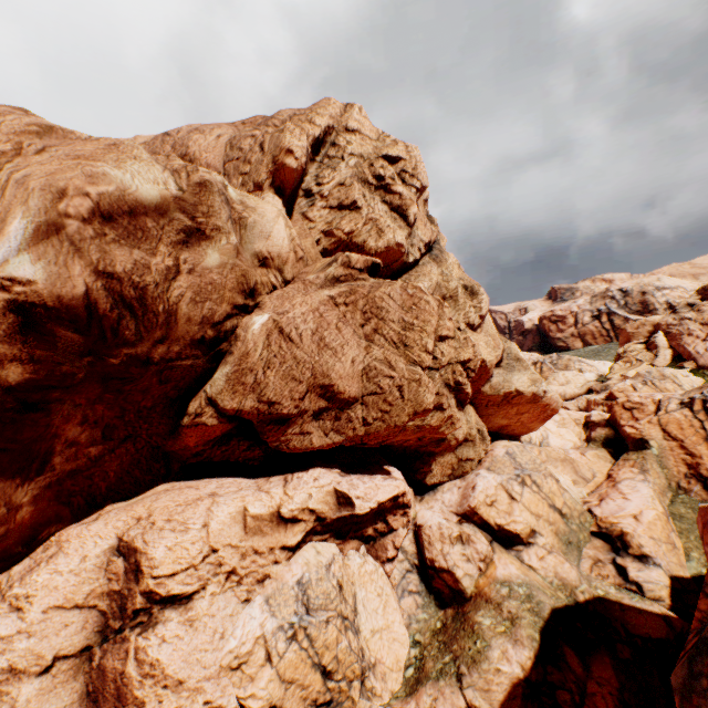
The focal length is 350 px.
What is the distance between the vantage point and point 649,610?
15688 millimetres

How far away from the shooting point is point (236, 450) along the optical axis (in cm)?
1744

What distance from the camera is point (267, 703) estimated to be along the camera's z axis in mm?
12242

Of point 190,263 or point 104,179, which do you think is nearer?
point 104,179

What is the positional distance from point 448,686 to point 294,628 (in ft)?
24.0

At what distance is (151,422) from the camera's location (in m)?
14.7

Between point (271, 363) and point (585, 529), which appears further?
point (585, 529)

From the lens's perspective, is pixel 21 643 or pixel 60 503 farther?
pixel 60 503

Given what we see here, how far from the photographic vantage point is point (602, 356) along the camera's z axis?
76.7m

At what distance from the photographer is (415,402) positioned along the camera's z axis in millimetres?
16344

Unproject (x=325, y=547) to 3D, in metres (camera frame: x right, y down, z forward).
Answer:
(-1.31, 8.94, 16.39)

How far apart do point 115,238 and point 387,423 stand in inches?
494

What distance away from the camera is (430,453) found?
22781 mm

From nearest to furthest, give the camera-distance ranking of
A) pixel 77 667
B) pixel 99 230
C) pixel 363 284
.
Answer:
pixel 99 230
pixel 77 667
pixel 363 284

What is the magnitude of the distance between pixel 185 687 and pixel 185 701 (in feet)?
1.27

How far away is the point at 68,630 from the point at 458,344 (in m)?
19.3

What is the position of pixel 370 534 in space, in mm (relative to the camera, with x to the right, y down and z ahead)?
(855, 9636, 18859)

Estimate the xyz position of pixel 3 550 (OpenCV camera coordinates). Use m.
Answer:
(-11.13, 6.24, 11.25)

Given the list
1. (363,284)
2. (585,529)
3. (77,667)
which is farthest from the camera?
(585,529)

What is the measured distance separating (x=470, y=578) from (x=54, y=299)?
823 inches

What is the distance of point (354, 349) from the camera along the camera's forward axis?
1617cm

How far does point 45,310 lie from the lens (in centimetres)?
927

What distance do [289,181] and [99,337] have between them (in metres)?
13.4
